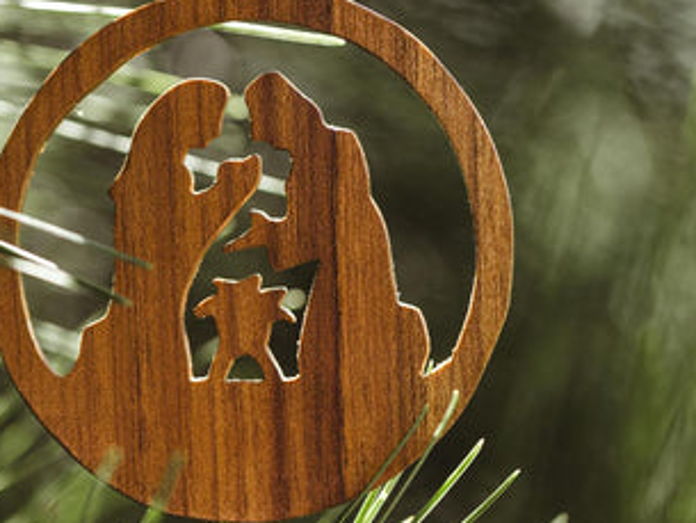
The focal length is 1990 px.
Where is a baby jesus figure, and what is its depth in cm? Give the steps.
Position in the image: (245, 323)
Edges: (224, 380), (247, 277)
Apparent size = √((247 − 224)² + (380 − 277)²) = 106 px
True size ≈ 1.6 cm
Depth = focal length × true size / apparent size = 1990 × 1.6 / 106 = 30.0 cm
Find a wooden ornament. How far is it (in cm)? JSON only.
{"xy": [320, 227], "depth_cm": 28.9}
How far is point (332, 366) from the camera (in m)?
0.29
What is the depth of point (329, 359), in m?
0.29
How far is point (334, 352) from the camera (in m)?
0.29
